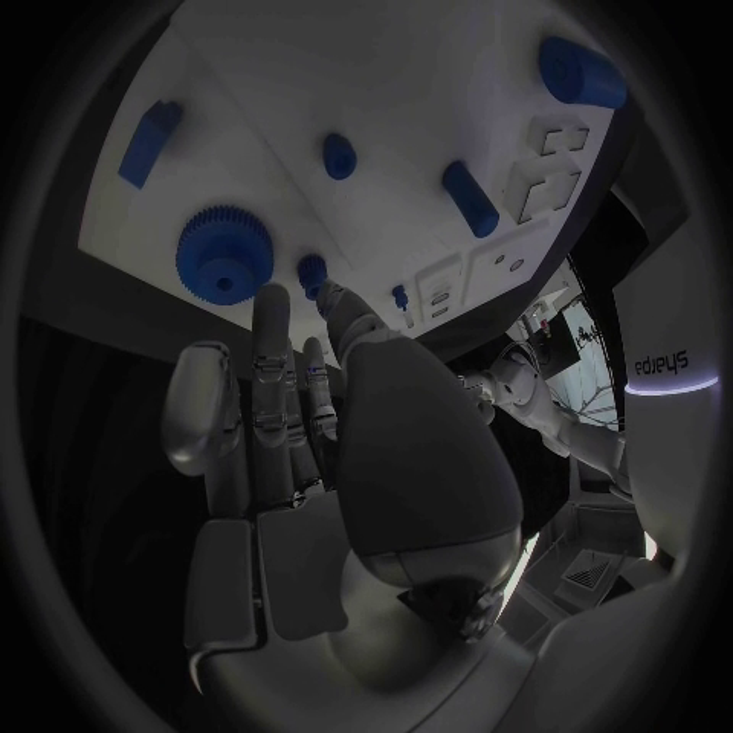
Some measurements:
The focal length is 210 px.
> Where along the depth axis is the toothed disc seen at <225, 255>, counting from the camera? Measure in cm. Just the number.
9.3
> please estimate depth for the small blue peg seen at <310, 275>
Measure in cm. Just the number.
14.1
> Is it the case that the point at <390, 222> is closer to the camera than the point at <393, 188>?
no
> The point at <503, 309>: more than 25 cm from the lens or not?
yes
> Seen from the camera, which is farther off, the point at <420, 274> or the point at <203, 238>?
point at <420, 274>
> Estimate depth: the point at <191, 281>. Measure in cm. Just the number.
10.0
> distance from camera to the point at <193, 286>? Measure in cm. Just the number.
10.3
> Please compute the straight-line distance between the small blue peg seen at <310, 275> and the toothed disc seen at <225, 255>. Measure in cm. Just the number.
6.2
